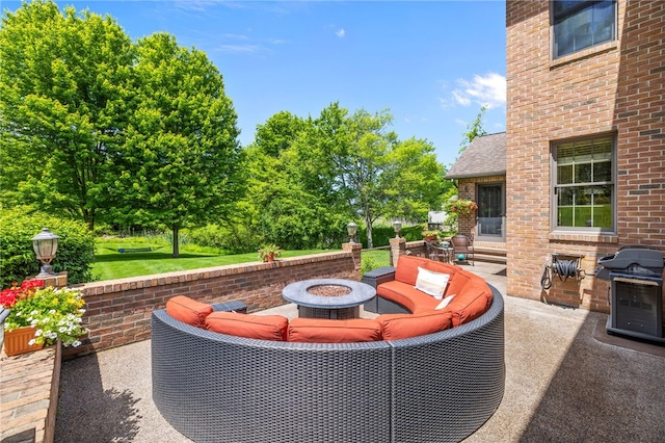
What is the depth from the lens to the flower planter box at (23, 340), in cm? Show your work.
Opposite edges: (4, 352), (42, 343)
True size across the view ≈ 38.6 cm
Size in pixels = √((42 − 4)² + (352 − 343)²) = 39 px
Focal length ≈ 300 px
Distance from the camera = focal length × true size / size in pixels = 300 × 38.6 / 39 = 296.9 cm
